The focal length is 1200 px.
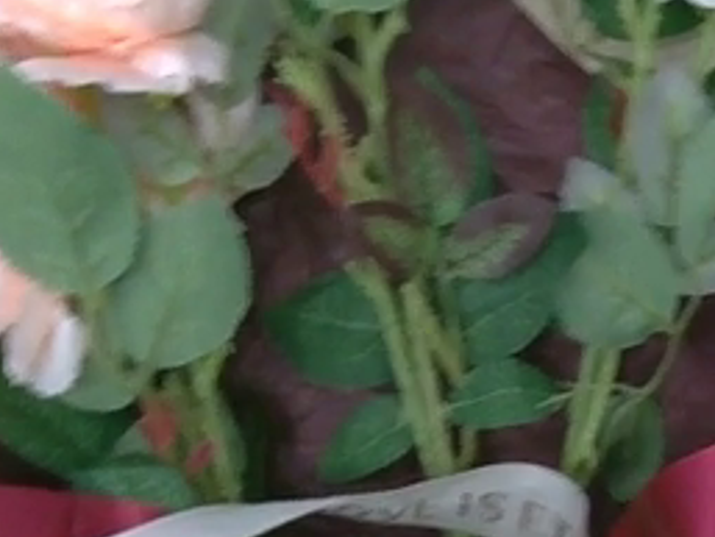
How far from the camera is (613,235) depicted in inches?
10.89

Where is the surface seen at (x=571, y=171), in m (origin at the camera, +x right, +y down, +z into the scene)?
(0.053, -0.024, 0.297)

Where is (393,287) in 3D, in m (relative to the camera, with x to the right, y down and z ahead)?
(0.010, 0.005, 0.313)

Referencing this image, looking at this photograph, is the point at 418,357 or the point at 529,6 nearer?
the point at 418,357

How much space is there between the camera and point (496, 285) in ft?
1.02

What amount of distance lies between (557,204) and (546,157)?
0.02m

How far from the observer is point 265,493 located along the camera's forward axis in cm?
32.7

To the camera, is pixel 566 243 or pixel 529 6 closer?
pixel 566 243

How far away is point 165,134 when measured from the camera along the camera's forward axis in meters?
0.29

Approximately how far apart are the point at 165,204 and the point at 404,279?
5.9cm

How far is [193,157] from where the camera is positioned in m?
0.30

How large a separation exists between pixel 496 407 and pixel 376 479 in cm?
4.2

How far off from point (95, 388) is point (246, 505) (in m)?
0.05

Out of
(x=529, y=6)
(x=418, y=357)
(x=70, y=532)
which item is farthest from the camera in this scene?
(x=529, y=6)

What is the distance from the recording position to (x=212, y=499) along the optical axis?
0.984 ft

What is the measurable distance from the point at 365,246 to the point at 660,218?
0.07m

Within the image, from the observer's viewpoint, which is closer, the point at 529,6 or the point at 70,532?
the point at 70,532

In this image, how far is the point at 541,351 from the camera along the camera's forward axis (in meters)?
0.31

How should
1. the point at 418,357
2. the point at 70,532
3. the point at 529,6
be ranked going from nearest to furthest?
the point at 70,532, the point at 418,357, the point at 529,6

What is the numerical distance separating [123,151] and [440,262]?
0.08 meters

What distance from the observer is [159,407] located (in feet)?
1.00

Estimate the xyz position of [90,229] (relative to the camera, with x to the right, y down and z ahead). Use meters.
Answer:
(-0.057, -0.007, 0.285)

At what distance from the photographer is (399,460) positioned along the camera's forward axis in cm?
31.9
